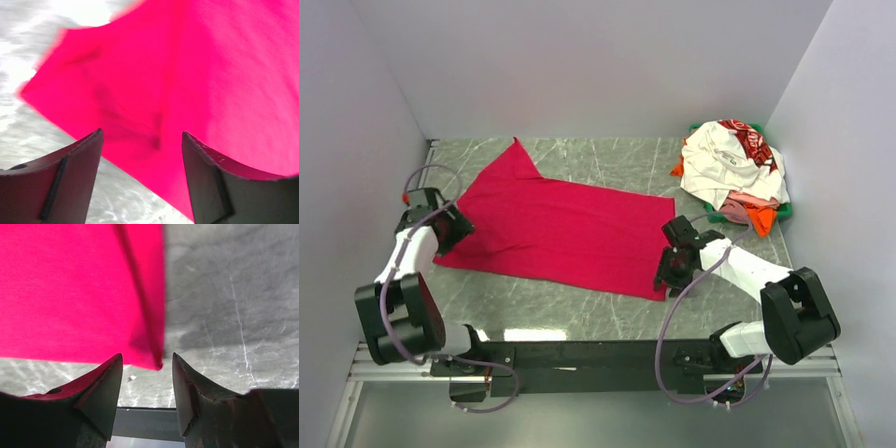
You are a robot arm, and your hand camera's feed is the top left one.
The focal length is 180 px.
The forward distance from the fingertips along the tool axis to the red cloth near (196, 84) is 8.6cm.
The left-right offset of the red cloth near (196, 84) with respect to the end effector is 6.2cm to the right.
